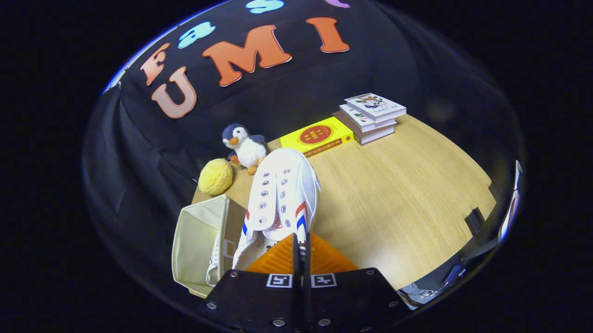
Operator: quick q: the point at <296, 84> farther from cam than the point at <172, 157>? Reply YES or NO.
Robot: NO
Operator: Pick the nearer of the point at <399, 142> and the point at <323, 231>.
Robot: point at <323, 231>
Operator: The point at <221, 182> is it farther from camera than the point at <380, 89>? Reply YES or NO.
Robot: NO
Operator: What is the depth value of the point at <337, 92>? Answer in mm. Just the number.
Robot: 661
